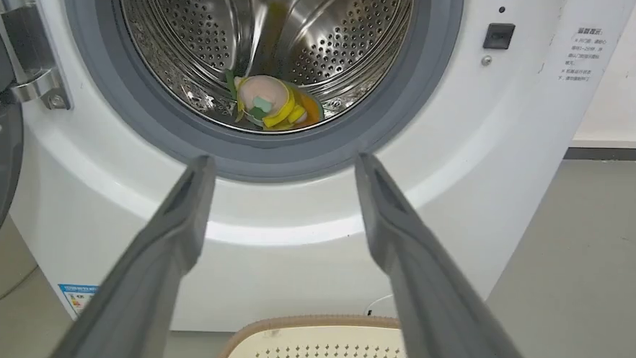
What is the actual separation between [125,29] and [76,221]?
0.764ft

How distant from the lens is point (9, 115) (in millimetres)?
276

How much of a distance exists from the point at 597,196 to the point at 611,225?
0.325 ft

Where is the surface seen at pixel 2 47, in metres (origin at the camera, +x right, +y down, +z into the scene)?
(-0.267, -0.110, 0.262)

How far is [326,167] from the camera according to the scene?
1.288ft

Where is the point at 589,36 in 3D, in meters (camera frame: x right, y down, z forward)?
(0.228, -0.119, 0.293)

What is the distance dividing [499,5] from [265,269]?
15.16 inches

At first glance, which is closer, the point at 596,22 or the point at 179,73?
the point at 596,22

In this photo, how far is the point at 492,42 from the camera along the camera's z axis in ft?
1.027

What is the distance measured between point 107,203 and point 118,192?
18 millimetres

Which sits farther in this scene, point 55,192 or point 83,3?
point 55,192

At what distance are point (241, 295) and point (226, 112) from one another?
0.254 m

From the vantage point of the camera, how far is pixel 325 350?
482 millimetres

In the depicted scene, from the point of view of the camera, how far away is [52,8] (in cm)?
27.4

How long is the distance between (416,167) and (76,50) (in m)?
0.361

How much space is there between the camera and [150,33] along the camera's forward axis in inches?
16.05

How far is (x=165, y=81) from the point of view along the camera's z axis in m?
0.420

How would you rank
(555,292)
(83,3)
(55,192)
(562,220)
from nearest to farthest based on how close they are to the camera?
(83,3) → (55,192) → (555,292) → (562,220)

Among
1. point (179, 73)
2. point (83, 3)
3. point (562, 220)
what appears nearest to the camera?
point (83, 3)

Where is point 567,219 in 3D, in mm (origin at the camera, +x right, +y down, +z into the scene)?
(571, 91, 846)

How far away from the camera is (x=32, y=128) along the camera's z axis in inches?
12.78

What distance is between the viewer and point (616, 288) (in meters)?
0.707

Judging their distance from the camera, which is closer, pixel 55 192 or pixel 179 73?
pixel 55 192
